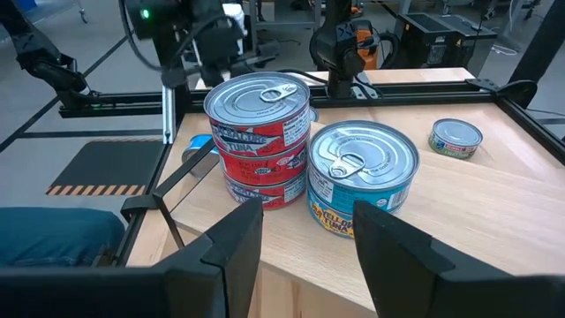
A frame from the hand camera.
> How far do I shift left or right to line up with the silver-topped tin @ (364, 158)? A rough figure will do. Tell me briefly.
About 5 centimeters right, I think.
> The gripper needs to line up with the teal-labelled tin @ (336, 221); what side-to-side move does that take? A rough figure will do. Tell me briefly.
Best guess: 3 centimeters right.
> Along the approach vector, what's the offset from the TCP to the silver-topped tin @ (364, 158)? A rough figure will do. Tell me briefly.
Around 11 centimeters to go.
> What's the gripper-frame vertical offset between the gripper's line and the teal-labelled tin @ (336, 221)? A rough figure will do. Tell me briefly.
Go 7 centimeters down.
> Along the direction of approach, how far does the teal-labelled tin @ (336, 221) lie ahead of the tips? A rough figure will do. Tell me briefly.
Roughly 10 centimeters ahead of the tips.
